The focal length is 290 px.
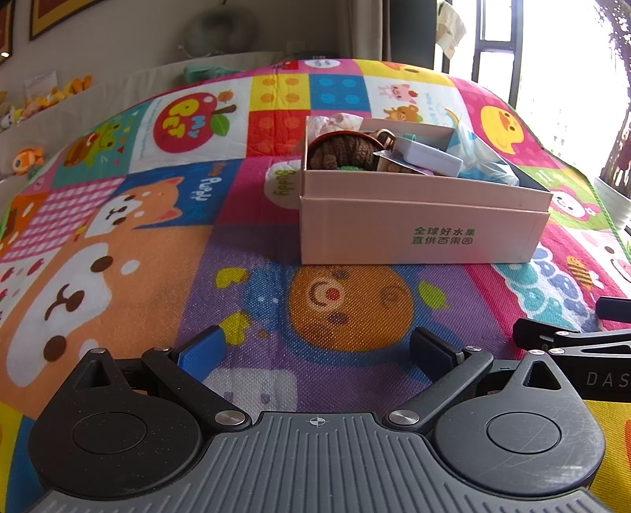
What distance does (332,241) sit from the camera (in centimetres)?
19.1

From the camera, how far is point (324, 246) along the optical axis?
195 mm

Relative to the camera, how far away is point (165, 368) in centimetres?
7.9

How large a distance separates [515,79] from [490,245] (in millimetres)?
2796

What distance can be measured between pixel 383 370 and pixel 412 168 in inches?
5.80

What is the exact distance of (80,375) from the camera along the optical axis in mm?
65

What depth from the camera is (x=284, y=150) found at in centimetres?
41.3

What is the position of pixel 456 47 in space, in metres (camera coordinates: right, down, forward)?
(0.735, -1.122, 1.119)

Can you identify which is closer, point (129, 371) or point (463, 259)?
point (129, 371)

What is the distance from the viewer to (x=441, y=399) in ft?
0.22

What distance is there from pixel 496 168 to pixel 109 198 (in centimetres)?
45.1

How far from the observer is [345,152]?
23.7 cm

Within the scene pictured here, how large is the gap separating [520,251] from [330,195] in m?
0.17

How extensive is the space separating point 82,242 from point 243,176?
0.20 m

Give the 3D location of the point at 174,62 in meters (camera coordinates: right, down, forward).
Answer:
(-0.616, -0.852, 0.951)

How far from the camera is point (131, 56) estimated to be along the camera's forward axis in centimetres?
91.4

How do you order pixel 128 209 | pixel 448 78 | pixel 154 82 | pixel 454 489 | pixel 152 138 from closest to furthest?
pixel 454 489, pixel 128 209, pixel 152 138, pixel 448 78, pixel 154 82

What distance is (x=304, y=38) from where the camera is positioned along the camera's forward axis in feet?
3.37

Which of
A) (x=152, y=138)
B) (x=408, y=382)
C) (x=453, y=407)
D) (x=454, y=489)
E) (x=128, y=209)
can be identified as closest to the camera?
(x=454, y=489)

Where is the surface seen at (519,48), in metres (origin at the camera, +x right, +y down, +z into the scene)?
(1.769, -1.854, 1.592)

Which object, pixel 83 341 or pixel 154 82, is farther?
pixel 154 82

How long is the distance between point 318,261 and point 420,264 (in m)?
0.07

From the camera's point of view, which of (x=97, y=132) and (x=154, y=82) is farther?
(x=154, y=82)
